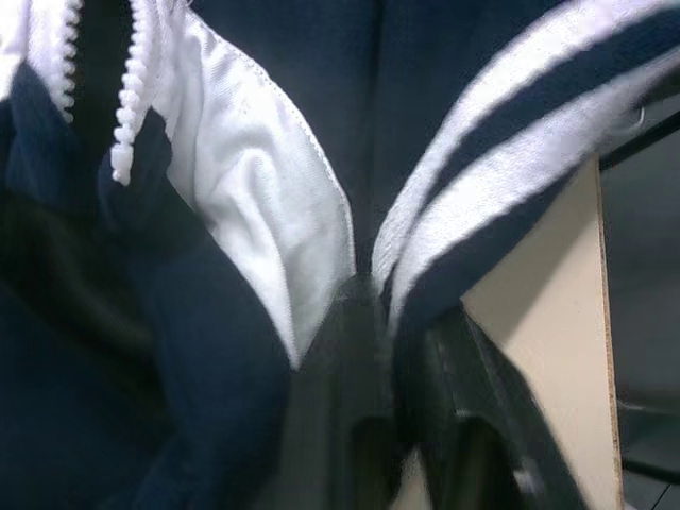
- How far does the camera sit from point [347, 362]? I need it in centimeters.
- 6 cm
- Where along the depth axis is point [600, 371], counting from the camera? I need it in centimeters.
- 11 cm
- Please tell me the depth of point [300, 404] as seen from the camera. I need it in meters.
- 0.06 m
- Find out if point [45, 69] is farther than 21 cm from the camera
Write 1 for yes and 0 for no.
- 0
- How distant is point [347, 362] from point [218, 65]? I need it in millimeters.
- 95 mm
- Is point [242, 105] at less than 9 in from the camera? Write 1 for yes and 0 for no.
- 1
